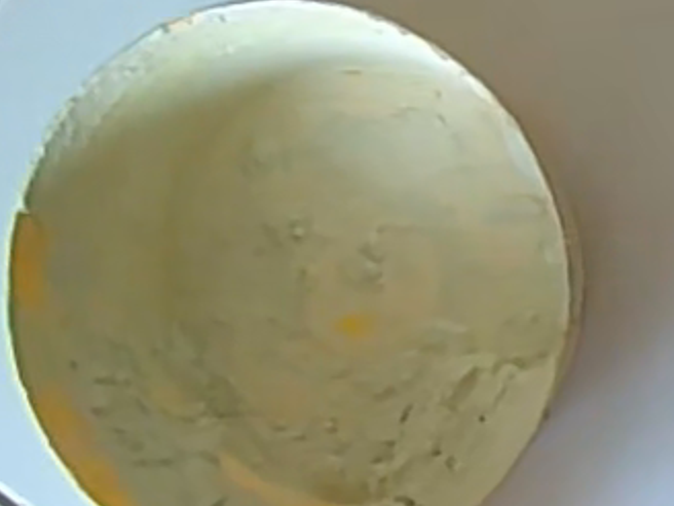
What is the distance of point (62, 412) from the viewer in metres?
0.41

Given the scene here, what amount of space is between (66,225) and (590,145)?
0.18m

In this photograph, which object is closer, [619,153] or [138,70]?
[138,70]

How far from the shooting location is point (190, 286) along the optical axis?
1.590 ft

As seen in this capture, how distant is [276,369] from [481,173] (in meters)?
0.11

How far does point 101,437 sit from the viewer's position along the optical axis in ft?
1.36

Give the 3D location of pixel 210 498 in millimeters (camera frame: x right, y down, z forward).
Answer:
(-40, 81, 421)

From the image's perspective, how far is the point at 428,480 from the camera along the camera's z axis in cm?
41.9

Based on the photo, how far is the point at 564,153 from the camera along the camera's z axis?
0.45 meters

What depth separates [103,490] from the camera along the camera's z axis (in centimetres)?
40.6

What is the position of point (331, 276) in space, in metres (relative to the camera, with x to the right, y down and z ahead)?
(-0.001, 0.009, 0.468)

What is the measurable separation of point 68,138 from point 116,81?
2.3cm

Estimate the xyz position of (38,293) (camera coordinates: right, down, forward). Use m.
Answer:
(-0.092, 0.013, 0.414)

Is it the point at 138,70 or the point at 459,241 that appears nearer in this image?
the point at 138,70

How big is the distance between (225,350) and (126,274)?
0.162ft

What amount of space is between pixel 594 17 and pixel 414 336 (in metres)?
0.13

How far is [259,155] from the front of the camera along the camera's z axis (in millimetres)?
470

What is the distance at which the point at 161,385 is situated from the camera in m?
0.46

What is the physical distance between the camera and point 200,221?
0.48m

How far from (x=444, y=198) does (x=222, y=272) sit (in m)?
0.09

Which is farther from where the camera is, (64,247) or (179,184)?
(179,184)
